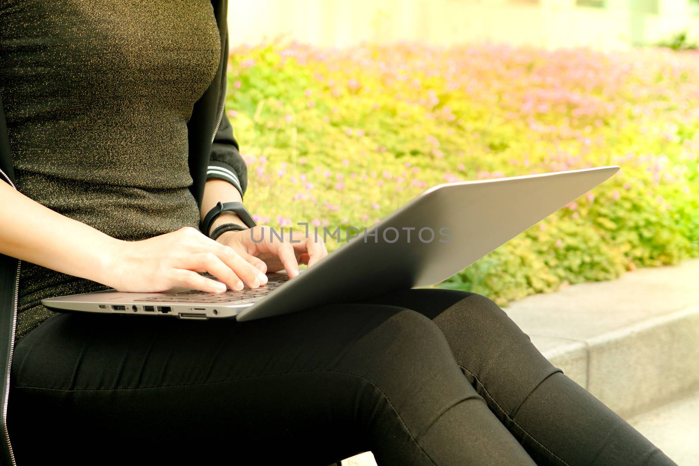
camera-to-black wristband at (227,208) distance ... 1.46 metres
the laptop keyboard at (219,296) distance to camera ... 1.12 metres
